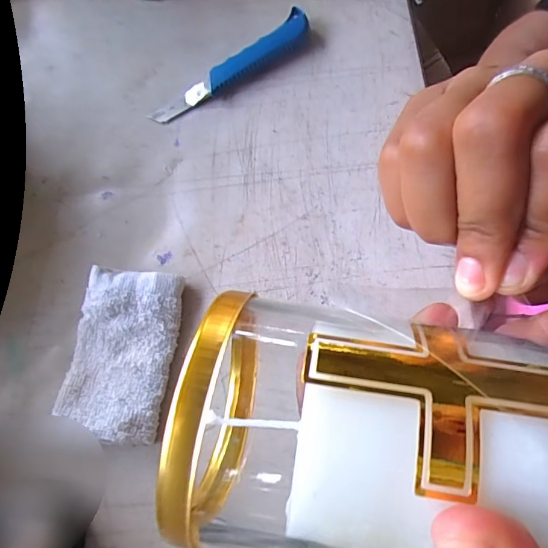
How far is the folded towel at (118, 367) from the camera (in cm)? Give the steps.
Edge pixels: (141, 272), (102, 443)
Physical size parallel to the image plane ≈ 12.9 cm
Apparent size = √((141 − 102)² + (443 − 272)²) = 175 px
Focal length ≈ 430 px
Distance = focal length × physical size ÷ apparent size = 430 × 12.9 ÷ 175 = 31.7 cm
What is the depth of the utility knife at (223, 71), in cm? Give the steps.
Edge pixels: (160, 124), (306, 14)
Physical size parallel to the image plane ≈ 17.7 cm
Apparent size = √((306 − 160)² + (124 − 14)²) = 183 px
Distance = focal length × physical size ÷ apparent size = 430 × 17.7 ÷ 183 = 41.6 cm
